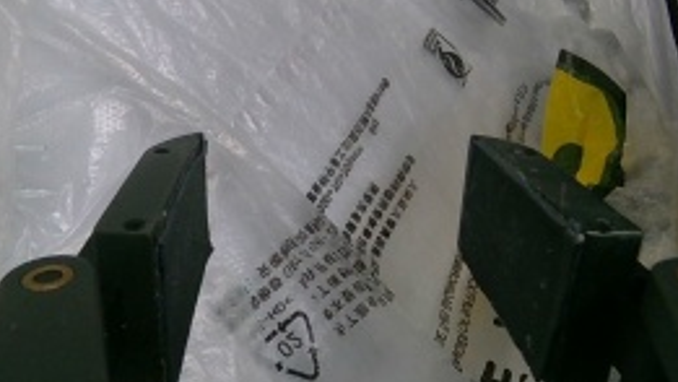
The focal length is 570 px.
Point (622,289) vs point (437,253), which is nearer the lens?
Pretty sure it's point (622,289).
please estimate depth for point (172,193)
Roughly 83 mm from the viewpoint.
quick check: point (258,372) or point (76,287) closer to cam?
Point (76,287) is the nearer one.
